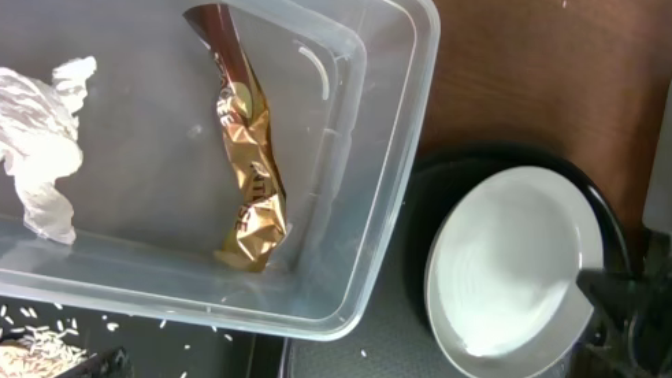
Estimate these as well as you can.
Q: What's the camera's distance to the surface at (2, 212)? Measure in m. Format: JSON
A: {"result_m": 0.257}
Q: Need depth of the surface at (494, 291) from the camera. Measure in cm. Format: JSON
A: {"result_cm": 38.1}
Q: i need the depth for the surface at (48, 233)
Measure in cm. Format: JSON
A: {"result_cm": 24.0}
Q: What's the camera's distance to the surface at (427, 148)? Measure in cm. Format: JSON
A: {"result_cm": 35.5}
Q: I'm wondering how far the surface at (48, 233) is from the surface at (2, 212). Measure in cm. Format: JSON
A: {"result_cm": 4.1}
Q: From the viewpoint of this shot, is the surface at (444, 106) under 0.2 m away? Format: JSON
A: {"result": false}
